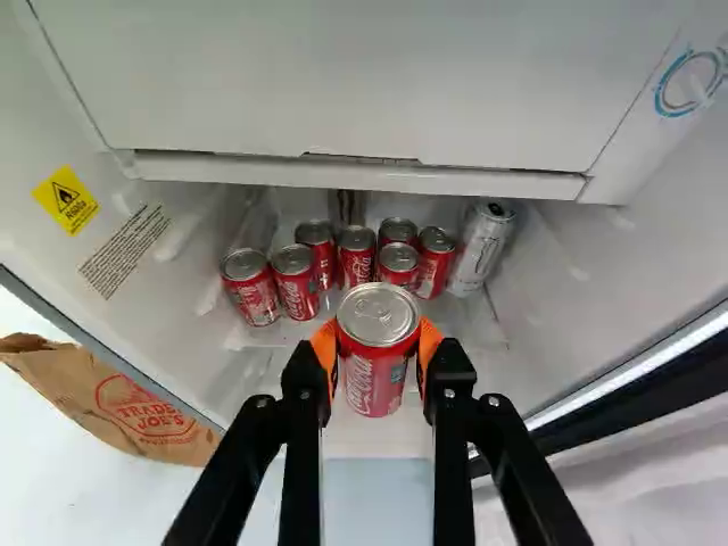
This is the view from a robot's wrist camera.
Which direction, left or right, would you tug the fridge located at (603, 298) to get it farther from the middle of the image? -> right
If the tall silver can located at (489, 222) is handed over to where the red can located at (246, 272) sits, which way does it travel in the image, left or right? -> left
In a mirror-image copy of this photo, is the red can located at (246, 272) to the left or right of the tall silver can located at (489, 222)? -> right
